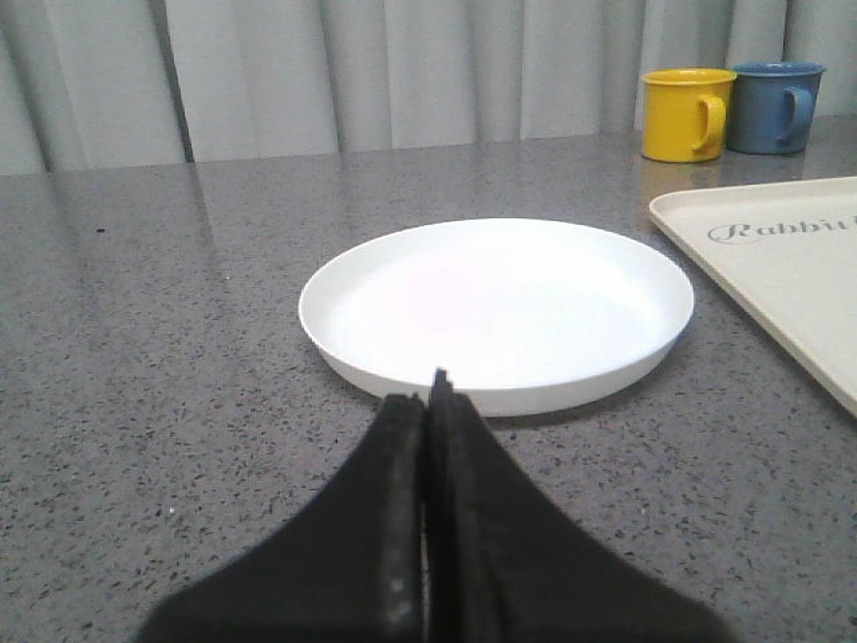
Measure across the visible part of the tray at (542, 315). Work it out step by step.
Actual size ~ 17.1 cm
Opposite edges: (300, 317), (688, 317)
Size in the image = 688 - 300 = 388 px
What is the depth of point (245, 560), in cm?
6.4
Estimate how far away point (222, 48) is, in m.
0.65
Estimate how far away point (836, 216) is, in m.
0.42
